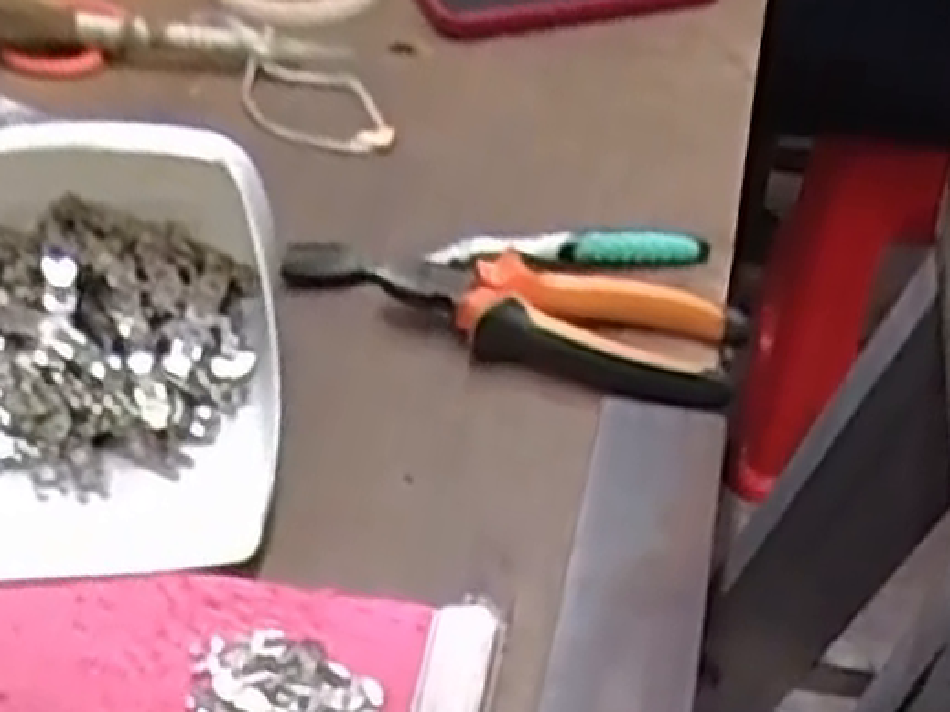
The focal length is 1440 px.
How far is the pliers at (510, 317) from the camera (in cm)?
60.1
